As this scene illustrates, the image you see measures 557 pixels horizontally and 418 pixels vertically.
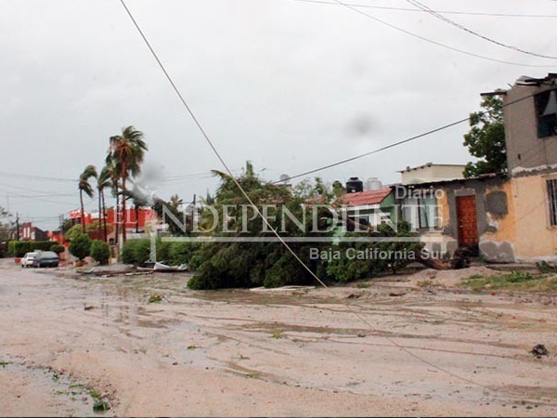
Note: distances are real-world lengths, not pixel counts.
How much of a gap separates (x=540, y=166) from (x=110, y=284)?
20.2 metres

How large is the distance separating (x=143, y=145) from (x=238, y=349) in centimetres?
3836

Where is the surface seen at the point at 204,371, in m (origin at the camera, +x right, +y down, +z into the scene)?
(-1.01, 2.22, 7.51)

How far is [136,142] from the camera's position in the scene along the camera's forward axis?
1773 inches

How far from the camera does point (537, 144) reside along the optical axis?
59.0 feet

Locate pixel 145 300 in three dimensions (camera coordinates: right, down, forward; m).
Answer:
(-4.50, 3.09, 18.42)

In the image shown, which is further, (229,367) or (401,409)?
(229,367)

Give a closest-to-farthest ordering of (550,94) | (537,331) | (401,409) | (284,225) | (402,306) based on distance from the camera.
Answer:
(401,409)
(537,331)
(402,306)
(550,94)
(284,225)

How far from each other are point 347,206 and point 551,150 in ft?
24.4

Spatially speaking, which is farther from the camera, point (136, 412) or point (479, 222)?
point (479, 222)

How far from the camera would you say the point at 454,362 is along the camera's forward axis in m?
7.49

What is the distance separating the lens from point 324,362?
7778 millimetres

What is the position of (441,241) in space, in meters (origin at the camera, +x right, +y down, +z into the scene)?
(6.20, 1.26, 21.03)

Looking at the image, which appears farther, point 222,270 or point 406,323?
point 222,270

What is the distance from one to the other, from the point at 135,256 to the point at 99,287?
15858 mm

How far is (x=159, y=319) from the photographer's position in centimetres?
1337

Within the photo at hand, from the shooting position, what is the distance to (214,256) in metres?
21.7

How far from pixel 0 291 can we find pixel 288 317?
1740 cm

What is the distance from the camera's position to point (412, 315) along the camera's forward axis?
12005mm

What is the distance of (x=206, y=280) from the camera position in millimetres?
22331

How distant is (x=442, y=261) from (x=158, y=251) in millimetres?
23199

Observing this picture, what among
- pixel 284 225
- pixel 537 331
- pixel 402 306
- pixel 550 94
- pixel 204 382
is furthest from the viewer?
pixel 284 225

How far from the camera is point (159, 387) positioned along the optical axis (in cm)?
654
